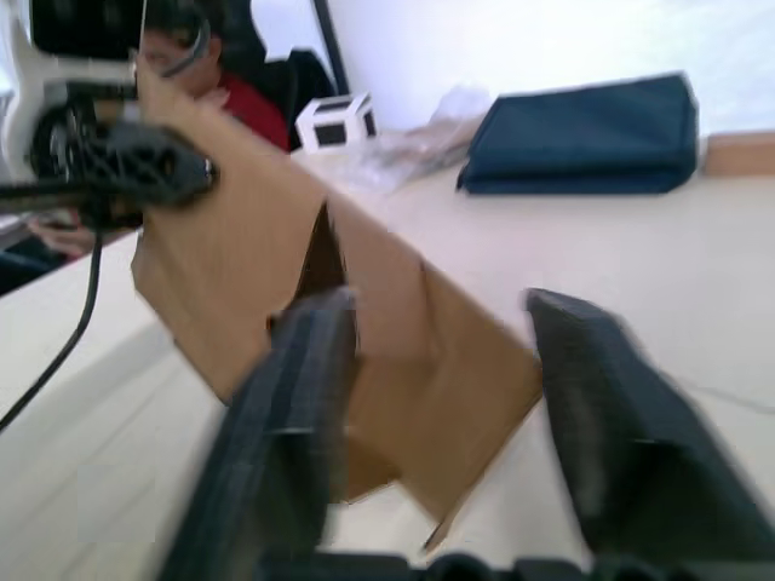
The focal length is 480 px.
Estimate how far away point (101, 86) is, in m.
0.182
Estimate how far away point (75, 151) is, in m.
0.177
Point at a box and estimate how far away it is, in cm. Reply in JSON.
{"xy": [332, 121], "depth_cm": 80.2}
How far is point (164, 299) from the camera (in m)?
0.200
